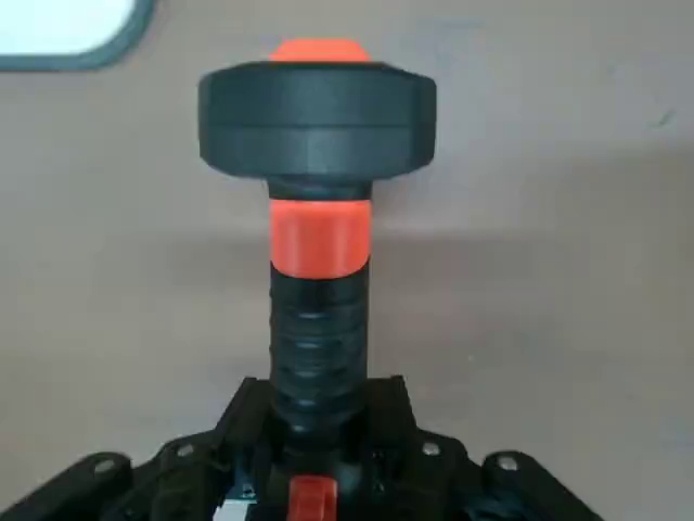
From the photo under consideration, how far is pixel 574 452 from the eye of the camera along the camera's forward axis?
242 mm

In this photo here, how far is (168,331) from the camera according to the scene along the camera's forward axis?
234 mm

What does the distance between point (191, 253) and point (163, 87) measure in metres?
0.086

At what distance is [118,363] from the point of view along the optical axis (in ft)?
0.778

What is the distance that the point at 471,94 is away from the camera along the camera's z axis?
8.29 inches

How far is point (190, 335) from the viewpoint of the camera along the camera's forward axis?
0.767ft

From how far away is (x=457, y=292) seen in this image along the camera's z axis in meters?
0.227

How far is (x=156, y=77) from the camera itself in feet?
0.695

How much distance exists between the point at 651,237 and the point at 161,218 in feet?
0.857

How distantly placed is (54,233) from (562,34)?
0.929 ft

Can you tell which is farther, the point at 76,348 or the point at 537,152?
the point at 76,348

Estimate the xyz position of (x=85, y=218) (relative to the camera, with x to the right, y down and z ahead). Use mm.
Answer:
(-143, -25, 224)

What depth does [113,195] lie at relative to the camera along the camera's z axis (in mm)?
222

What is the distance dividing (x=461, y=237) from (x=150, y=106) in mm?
175

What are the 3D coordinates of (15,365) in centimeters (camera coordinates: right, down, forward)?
(-19.2, 5.7, 23.9)

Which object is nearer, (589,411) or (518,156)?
(518,156)

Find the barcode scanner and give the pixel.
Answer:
(320, 314)
